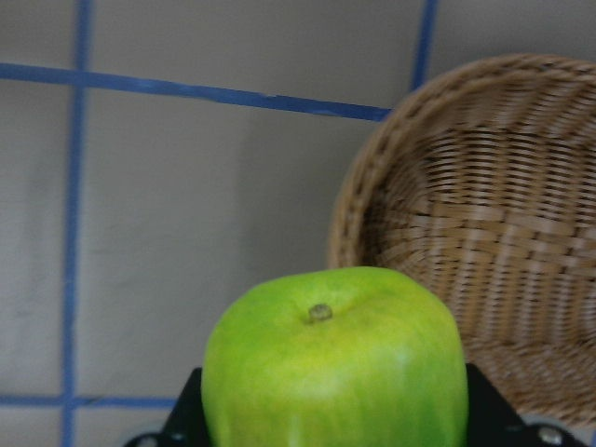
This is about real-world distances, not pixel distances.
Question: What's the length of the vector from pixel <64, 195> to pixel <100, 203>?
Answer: ~2.3cm

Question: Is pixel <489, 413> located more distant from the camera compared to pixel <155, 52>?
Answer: no

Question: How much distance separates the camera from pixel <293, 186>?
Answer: ~31.7cm

